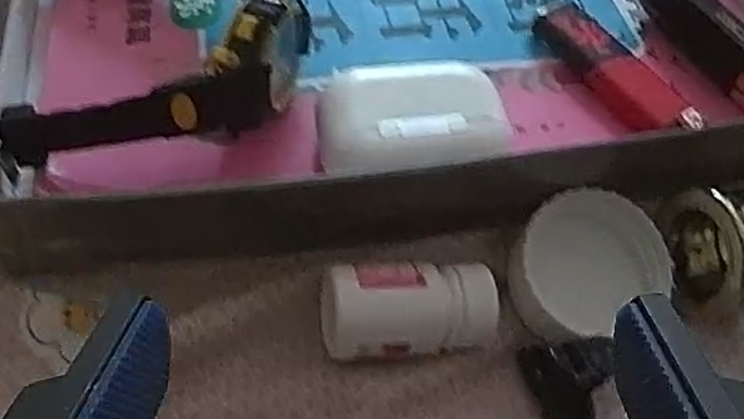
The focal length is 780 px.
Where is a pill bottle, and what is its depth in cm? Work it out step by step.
Position in the image: (409, 310)
Edge pixels: (319, 314), (499, 308)
Span in the image = sqrt((499 - 319)^2 + (314 - 308)^2) = 180 px
Actual span: about 5.0 cm
Depth = focal length * actual span / span in the image = 780 * 5.0 / 180 = 21.7 cm
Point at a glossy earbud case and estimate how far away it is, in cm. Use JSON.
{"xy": [406, 121], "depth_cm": 23.3}
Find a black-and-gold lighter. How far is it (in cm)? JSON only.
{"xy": [727, 45], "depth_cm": 27.8}
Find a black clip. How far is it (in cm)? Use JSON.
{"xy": [569, 391], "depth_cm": 20.0}
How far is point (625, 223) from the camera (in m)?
0.237
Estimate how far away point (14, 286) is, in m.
0.202
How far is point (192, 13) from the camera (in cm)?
28.4
